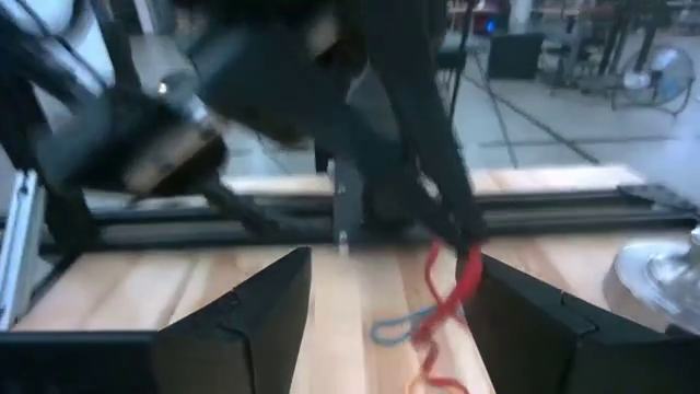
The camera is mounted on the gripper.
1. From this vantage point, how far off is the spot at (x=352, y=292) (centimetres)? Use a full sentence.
Along the camera's viewing axis, the spot at (x=352, y=292) is 35.5 cm out.
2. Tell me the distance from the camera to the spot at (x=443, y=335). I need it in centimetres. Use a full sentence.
The z-distance from the camera to the spot at (x=443, y=335) is 30.8 cm.
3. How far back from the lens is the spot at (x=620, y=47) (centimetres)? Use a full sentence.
The spot at (x=620, y=47) lies at roughly 381.1 cm from the camera.
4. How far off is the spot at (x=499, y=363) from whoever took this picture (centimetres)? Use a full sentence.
Measured from the camera, the spot at (x=499, y=363) is 8.2 cm away.
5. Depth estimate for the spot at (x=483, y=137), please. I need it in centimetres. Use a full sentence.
Measured from the camera, the spot at (x=483, y=137) is 321.4 cm away.
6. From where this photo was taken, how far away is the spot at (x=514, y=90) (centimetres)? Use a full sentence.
Seen from the camera, the spot at (x=514, y=90) lies at a depth of 426.4 cm.
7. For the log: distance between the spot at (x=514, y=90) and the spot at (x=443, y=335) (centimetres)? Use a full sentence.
The estimated distance from the spot at (x=443, y=335) to the spot at (x=514, y=90) is 460.6 cm.
